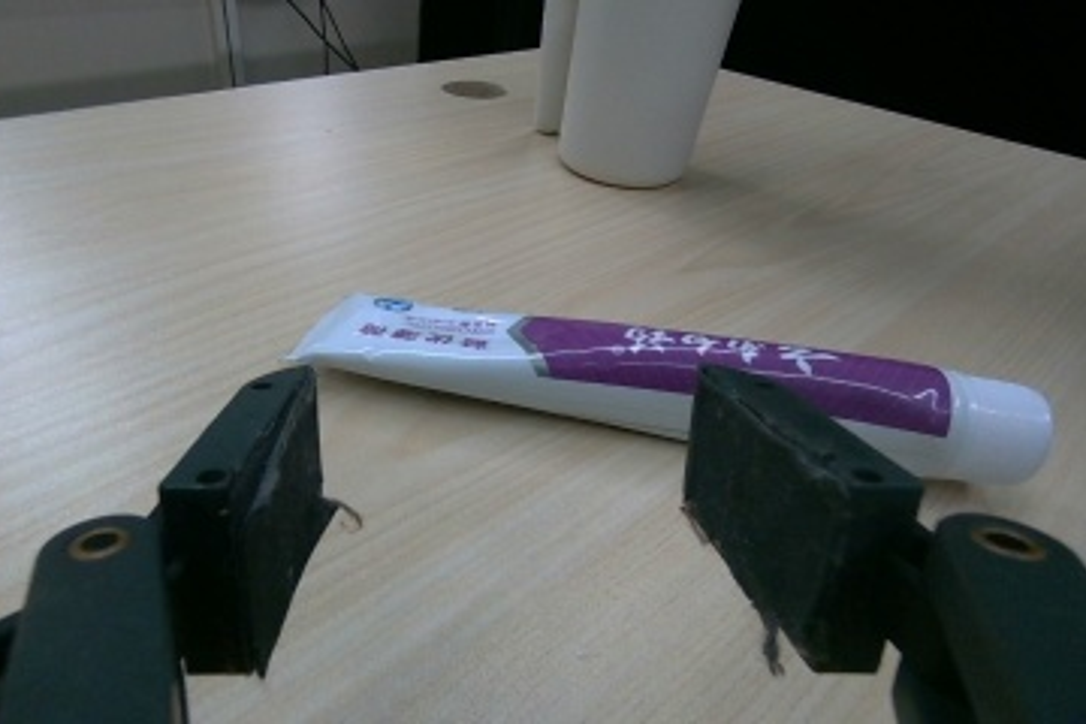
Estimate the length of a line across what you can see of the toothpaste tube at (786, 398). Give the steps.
Real size: about 19.4 cm
Endpoints: (314, 327), (1050, 439)
Size in pixels = sqrt((1050 - 314)^2 + (439 - 327)^2) = 744 px
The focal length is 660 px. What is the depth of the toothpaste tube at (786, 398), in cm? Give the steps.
Depth = focal length * real size / size in pixels = 660 * 19.4 / 744 = 17.2 cm
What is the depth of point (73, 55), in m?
1.32
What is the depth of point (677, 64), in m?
0.30
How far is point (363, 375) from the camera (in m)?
0.20
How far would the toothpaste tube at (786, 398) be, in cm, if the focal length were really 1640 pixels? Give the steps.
Depth = focal length * real size / size in pixels = 1640 * 19.4 / 744 = 42.8 cm
